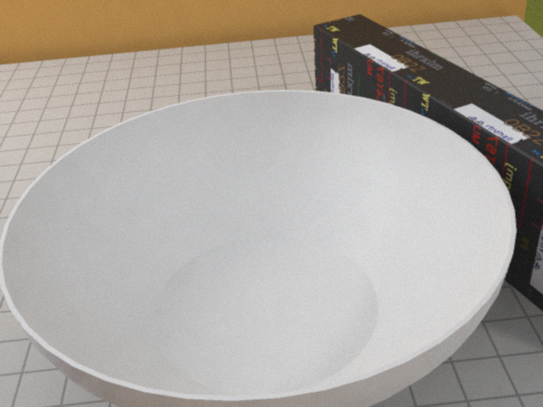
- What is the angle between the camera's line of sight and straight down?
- 55 degrees
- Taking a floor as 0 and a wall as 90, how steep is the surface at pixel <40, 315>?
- 61 degrees
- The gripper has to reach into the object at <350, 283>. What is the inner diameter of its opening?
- 19.1 cm
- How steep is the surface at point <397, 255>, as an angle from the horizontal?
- 36 degrees
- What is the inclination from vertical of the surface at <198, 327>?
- 90 degrees
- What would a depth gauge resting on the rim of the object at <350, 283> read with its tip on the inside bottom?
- 5.7 cm
